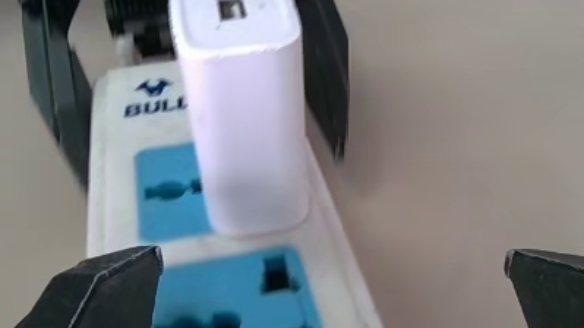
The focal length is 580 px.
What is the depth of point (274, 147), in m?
0.13
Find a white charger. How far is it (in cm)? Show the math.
Position in the image: (234, 24)
Opposite edges: (189, 107), (303, 86)
Size in the image = sqrt((303 - 189)^2 + (107 - 86)^2) = 116 px
Real size: about 2.5 cm
Depth = focal length * real size / size in the image = 580 * 2.5 / 116 = 12.5 cm
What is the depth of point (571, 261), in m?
0.09
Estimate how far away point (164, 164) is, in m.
0.16
